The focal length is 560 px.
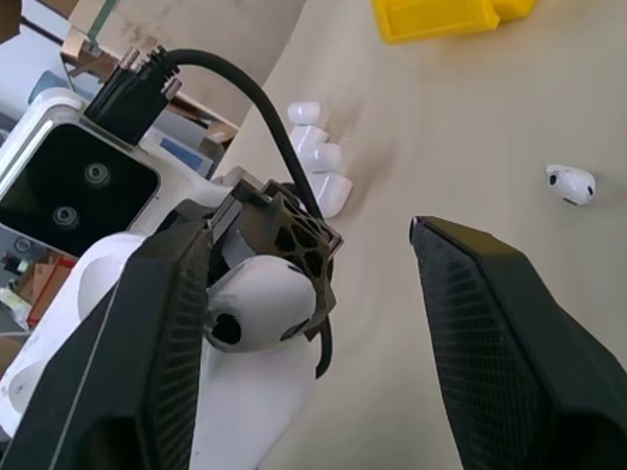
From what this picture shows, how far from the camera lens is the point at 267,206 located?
6.33 inches

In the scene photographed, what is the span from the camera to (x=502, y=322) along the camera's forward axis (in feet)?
0.222

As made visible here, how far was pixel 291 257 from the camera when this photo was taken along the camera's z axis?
148 millimetres

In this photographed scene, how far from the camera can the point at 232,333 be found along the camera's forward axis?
0.126 m

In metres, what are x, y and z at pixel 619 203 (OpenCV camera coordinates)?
(0.132, -0.014, 0.247)

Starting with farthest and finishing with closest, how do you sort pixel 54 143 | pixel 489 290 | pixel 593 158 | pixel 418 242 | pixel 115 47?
pixel 115 47 → pixel 593 158 → pixel 54 143 → pixel 418 242 → pixel 489 290

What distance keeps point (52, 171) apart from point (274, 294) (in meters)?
0.096

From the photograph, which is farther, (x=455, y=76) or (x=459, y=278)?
(x=455, y=76)

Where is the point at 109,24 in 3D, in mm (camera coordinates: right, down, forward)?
(-367, -378, 951)

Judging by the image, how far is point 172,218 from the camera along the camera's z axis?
0.629 ft

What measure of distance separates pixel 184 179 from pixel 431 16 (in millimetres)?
261

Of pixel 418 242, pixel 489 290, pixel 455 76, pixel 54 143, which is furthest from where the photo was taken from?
pixel 455 76

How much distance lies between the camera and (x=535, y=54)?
0.338 metres

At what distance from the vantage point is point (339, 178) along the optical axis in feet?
1.434

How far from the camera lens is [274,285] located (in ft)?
0.418

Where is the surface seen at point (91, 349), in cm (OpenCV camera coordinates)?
(-2.6, 1.3, 6.4)

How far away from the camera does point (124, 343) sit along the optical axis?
0.063 metres

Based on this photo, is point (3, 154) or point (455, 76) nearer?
point (3, 154)

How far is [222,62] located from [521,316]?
0.513 ft

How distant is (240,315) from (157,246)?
48 mm

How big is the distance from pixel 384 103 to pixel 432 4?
0.117 meters

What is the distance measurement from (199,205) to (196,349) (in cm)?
12.1

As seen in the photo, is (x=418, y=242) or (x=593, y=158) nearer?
(x=418, y=242)
